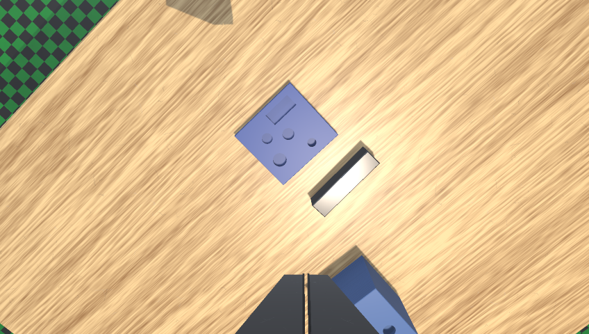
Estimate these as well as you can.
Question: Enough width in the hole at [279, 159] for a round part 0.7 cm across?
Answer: yes

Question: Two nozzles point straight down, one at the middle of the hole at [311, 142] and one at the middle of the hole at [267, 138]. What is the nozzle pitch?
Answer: 4.4 cm

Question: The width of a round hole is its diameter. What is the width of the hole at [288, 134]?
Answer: 1.2 cm

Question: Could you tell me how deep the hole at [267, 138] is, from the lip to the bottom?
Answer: 0.3 cm

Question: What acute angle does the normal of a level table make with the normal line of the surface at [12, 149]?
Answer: 0 degrees

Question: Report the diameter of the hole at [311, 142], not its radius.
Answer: 0.9 cm

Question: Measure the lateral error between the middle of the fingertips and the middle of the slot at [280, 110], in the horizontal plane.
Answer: 2.5 cm

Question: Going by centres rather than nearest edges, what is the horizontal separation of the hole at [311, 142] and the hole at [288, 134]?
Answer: 2.5 cm

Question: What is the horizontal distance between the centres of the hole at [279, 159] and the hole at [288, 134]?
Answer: 2.7 cm

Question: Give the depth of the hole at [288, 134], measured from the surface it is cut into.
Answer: 0.4 cm

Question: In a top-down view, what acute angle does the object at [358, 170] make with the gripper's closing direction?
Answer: 46 degrees

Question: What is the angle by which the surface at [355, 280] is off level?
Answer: 90 degrees

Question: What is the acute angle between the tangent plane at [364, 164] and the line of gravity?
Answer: 90 degrees

